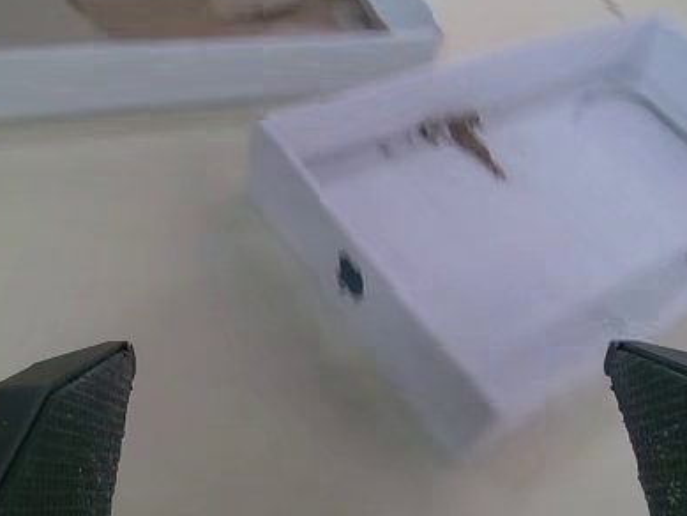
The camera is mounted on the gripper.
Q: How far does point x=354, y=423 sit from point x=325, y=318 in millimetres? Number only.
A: 33
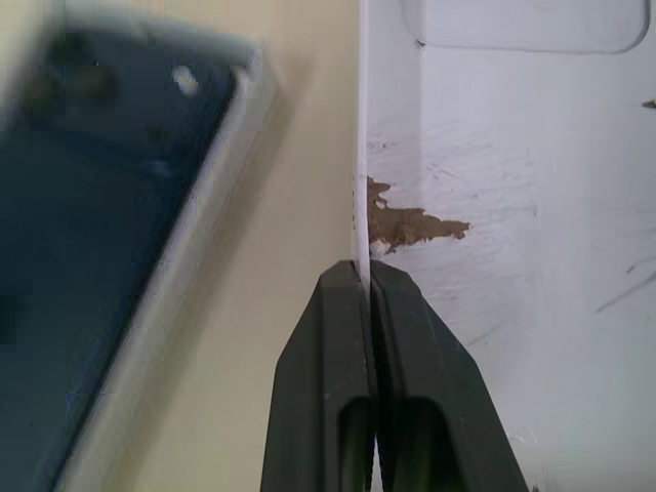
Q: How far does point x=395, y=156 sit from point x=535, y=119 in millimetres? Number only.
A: 51
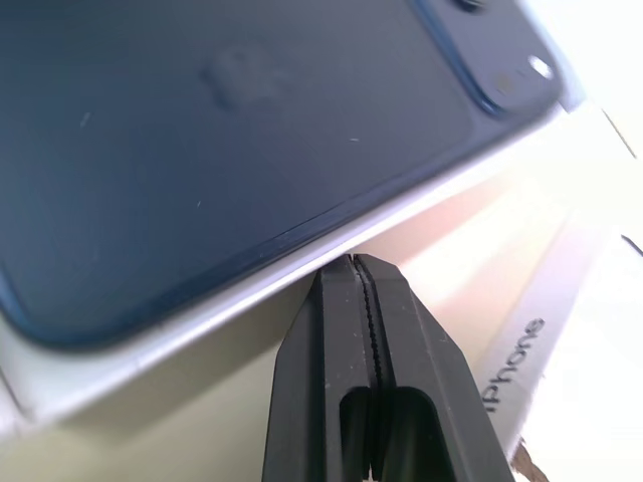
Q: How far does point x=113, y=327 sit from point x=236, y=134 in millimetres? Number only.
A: 46
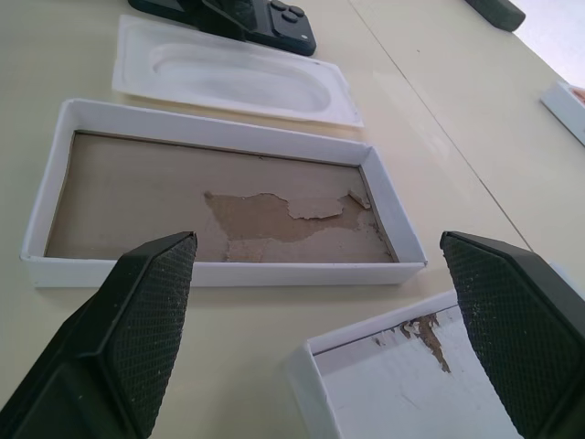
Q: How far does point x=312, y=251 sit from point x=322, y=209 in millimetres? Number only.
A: 35
